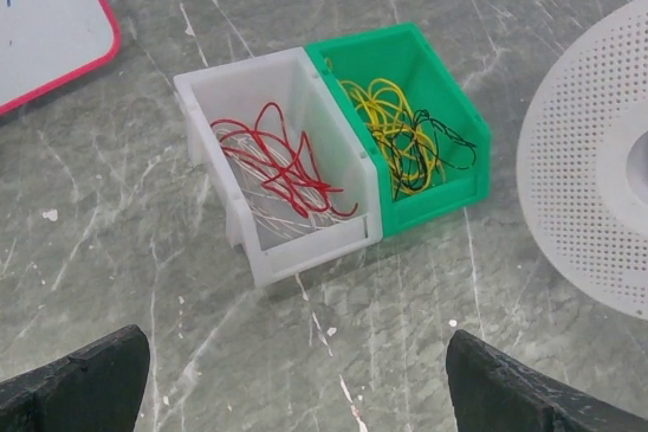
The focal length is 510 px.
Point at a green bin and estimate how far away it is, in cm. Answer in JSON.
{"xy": [432, 202], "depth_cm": 46.1}
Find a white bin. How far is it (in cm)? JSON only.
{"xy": [308, 256], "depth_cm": 42.1}
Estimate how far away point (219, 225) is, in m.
0.460
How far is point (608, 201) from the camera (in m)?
0.327
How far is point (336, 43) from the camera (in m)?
0.468
